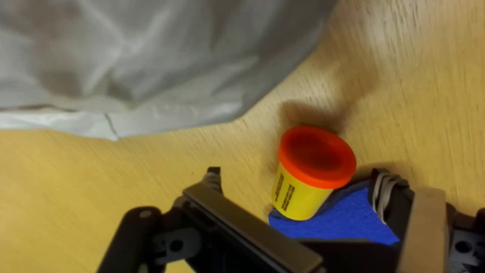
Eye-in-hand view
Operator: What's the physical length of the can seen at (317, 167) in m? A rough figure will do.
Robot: 0.06
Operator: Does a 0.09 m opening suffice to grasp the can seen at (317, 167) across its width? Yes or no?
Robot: Yes.
